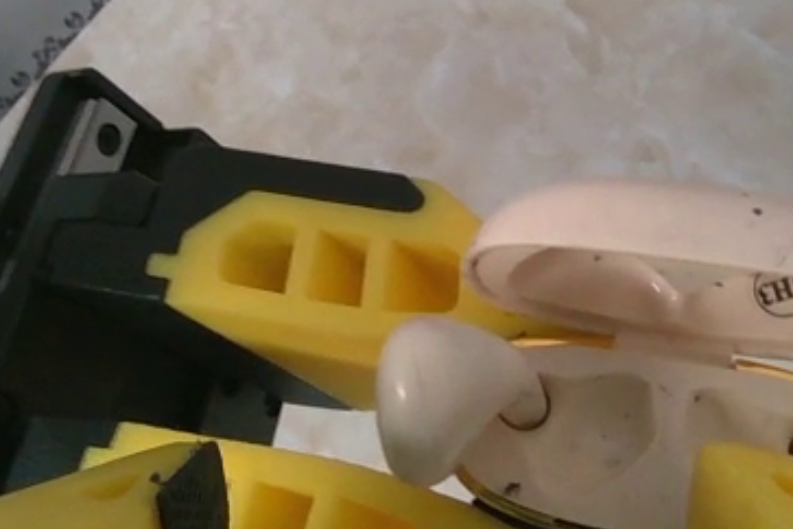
Planning a pinch grasp on the white earbud: how wide is it in centimetres? Roughly is fine. Spell it out.
Two centimetres.
The charging case — depth in centimetres? Roughly is fine. Spell it out.
Ten centimetres.
